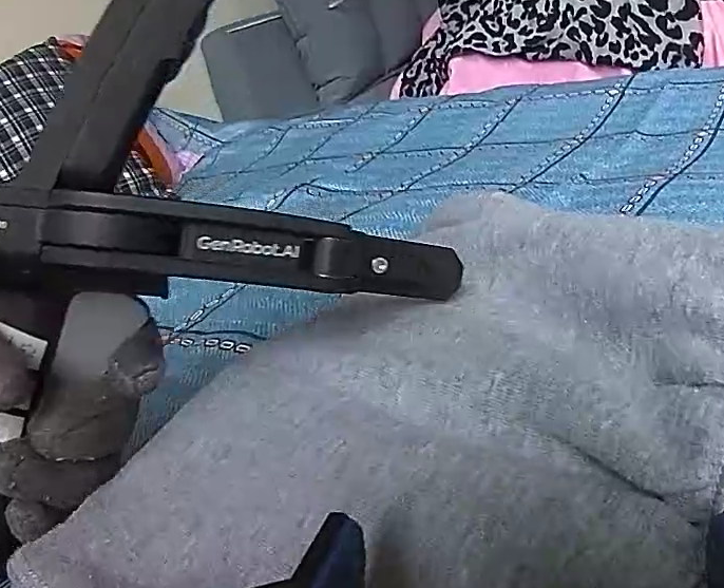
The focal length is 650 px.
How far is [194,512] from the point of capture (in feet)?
0.56

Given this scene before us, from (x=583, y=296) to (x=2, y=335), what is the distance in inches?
6.77

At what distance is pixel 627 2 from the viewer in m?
1.00

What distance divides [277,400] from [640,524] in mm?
114

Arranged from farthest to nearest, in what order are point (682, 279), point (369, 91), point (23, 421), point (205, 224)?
point (369, 91) > point (23, 421) > point (205, 224) > point (682, 279)

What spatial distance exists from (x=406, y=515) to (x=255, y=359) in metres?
0.10

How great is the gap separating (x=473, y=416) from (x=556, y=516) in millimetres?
39

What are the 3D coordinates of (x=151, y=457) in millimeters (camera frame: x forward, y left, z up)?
(195, 69, -49)

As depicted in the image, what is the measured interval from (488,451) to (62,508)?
5.63 inches

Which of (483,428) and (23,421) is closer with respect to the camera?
(483,428)

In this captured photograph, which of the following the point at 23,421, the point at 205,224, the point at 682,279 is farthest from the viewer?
the point at 23,421

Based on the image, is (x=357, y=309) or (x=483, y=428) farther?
(x=357, y=309)

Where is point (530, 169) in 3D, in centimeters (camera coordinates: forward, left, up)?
(54.8, -14.3, 11.1)

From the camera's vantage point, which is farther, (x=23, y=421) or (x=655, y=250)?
(x=23, y=421)

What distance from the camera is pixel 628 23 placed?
3.260 feet

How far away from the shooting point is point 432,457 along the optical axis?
0.15 metres

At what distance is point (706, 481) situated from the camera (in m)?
0.11

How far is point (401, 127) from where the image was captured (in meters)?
0.82

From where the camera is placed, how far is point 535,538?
125mm

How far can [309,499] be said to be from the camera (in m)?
0.16

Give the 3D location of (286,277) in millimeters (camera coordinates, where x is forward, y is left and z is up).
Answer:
(172, 20, 5)

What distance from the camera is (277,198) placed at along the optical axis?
679mm

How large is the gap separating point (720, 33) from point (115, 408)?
1107 millimetres
